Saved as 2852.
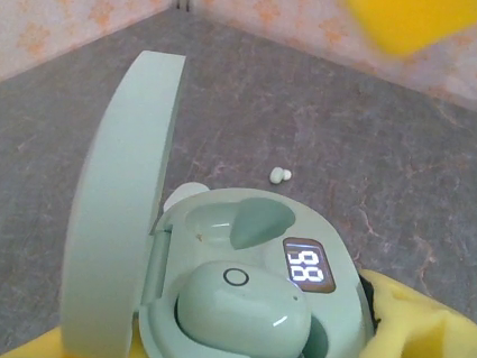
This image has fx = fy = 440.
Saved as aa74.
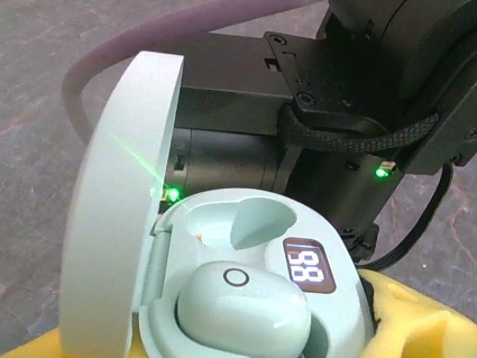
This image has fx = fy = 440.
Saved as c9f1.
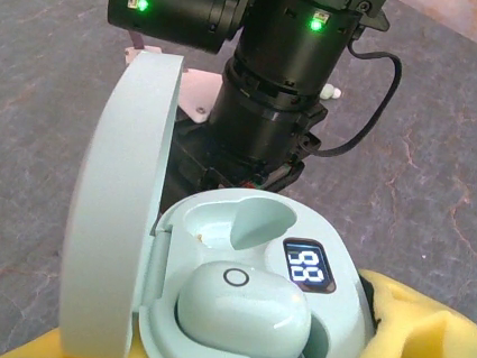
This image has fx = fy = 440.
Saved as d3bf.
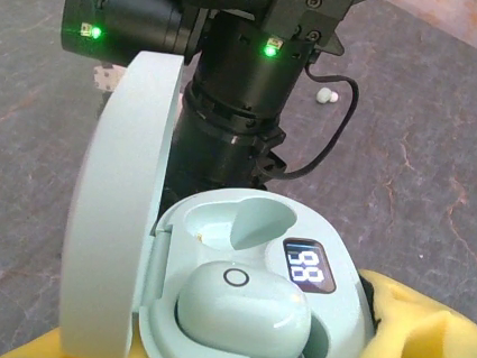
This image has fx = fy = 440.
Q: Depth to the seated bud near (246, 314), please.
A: 2.6 inches
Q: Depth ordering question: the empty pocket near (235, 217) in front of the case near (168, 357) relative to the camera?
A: no
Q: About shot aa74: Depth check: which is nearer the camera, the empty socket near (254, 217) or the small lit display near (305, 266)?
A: the small lit display
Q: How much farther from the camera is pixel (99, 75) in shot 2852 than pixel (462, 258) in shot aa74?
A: 10.7 inches
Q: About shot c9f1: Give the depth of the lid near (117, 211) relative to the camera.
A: 2.3 inches
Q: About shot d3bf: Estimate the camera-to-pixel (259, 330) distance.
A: 2.6 inches
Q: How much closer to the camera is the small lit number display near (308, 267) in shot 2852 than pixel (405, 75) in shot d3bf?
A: 19.8 inches
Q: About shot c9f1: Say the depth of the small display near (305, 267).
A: 3.4 inches
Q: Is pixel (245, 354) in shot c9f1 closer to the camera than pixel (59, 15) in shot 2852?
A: yes
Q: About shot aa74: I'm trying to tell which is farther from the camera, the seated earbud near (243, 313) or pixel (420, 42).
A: pixel (420, 42)
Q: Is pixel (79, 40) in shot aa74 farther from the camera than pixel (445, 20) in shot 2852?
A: yes
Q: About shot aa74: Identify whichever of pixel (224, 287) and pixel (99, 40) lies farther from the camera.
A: pixel (99, 40)
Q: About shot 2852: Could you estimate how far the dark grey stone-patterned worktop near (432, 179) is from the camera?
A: 21.7 inches
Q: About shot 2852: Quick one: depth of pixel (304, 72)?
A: 28.8 inches
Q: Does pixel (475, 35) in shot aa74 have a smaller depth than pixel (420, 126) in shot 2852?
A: yes
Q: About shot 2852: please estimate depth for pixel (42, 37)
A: 27.3 inches
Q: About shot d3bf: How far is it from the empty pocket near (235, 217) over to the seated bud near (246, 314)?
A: 1.5 inches
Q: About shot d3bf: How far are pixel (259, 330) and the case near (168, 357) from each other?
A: 0.5 inches
